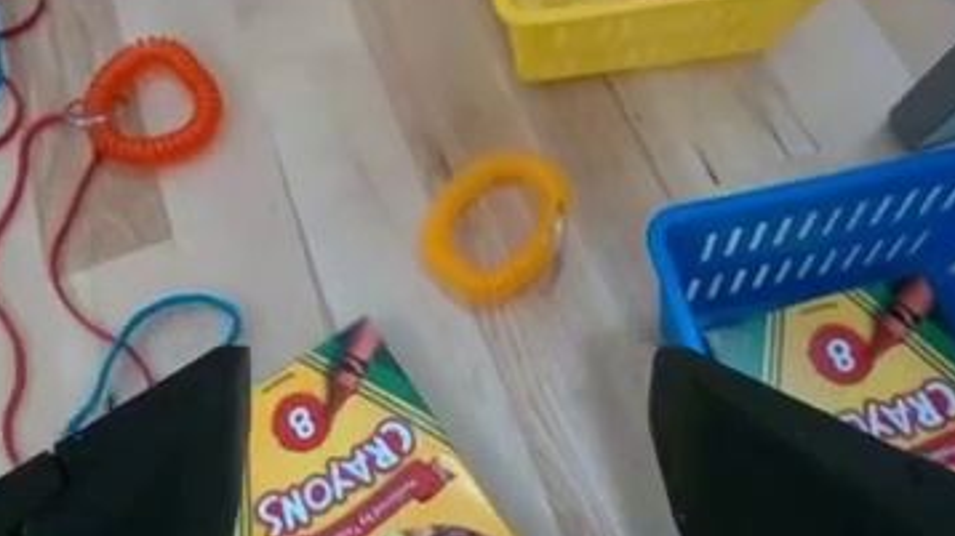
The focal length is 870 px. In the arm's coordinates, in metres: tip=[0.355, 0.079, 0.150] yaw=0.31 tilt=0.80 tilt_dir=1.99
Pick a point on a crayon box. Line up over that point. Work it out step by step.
Crayon box: at (382, 534)
Going straight down, the gripper lands at: (461, 525)
Error right in the picture ≈ -0.023 m
Error up in the picture ≈ -0.002 m
Picture right, in the arm's axes = (cos(yaw), sin(yaw)) = (cos(0.31), sin(0.31)) = (0.952, 0.305)
Picture up, in the arm's axes = (-sin(yaw), cos(yaw)) = (-0.305, 0.952)
Move = error right × picture right + error up × picture up = -0.023 × (0.952, 0.305) + (-0.002) × (-0.305, 0.952) = (-0.021, -0.009) m
Target = tip + move = (0.355, 0.079) + (-0.021, -0.009) = (0.334, 0.070) m
Distance to move = √((-0.021)² + (-0.009)²) = 0.023 m
Lined up already (within 0.02 m)? 0.023 ≥ 0.02, so no
